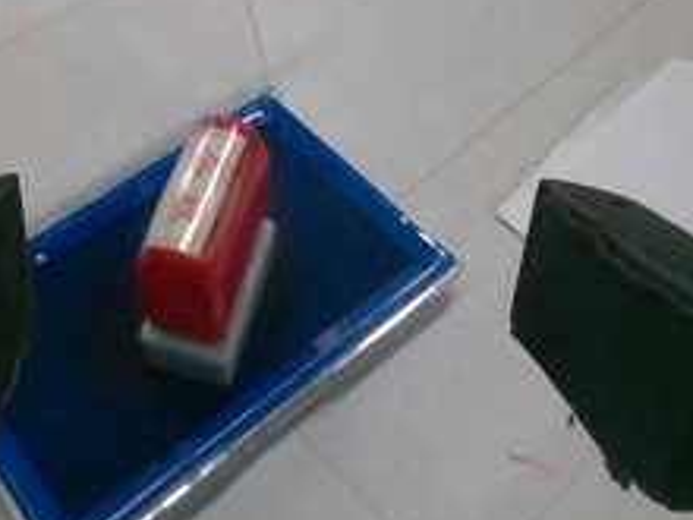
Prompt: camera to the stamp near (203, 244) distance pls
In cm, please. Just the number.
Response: 14.6

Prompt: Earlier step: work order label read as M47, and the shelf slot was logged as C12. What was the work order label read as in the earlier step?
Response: M47

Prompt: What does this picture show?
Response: A red stamp with a light grey base sits on a blue-rimmed, dark ink pad on a pale tiled surface, with a white sheet nearby and dark gripper fingers at the edges.

